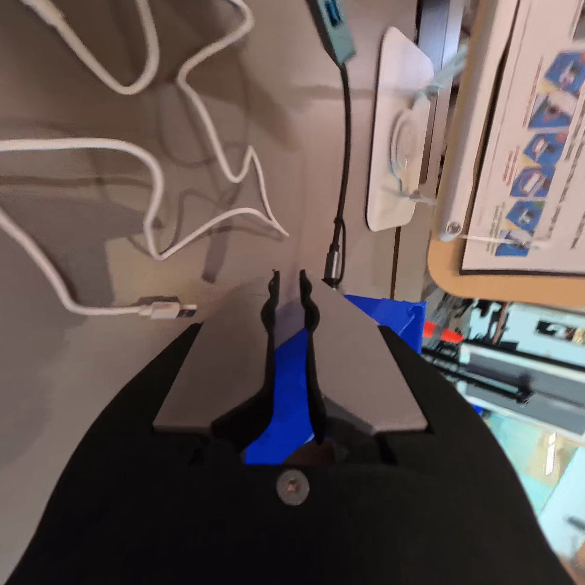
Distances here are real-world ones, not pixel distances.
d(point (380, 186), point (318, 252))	147 mm
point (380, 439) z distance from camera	61 mm
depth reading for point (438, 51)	419 mm
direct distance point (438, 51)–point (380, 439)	567 mm
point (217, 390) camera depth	71 mm
